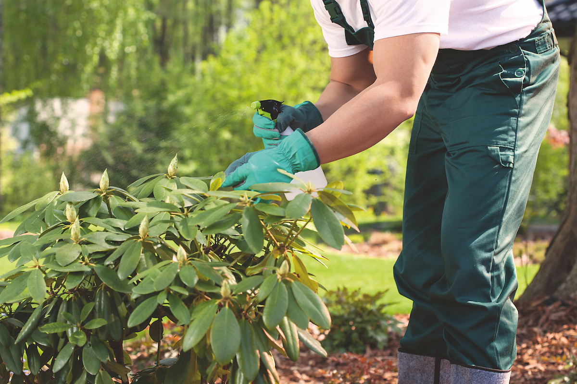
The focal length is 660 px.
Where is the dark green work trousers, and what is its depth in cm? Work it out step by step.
Location: (472, 196)
Edge pixels: (446, 357), (498, 46)
Apparent size = sqrt((498 - 446)^2 + (357 - 46)^2) = 315 px
Real size: about 79.7 cm
Depth = focal length * real size / apparent size = 660 * 79.7 / 315 = 167.0 cm
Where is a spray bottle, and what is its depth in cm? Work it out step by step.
Location: (272, 115)
Edge pixels: (263, 100), (316, 186)
Apparent size = sqrt((316 - 263)^2 + (186 - 100)^2) = 101 px
Real size: about 27.4 cm
Depth = focal length * real size / apparent size = 660 * 27.4 / 101 = 179.0 cm
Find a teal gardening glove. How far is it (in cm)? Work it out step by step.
Location: (271, 161)
Edge pixels: (222, 184), (313, 147)
Apparent size = sqrt((313 - 222)^2 + (184 - 147)^2) = 98 px
Real size: about 23.5 cm
Depth = focal length * real size / apparent size = 660 * 23.5 / 98 = 158.3 cm
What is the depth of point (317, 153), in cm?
156.1
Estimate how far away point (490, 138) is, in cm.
162.9
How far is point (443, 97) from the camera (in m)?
1.798
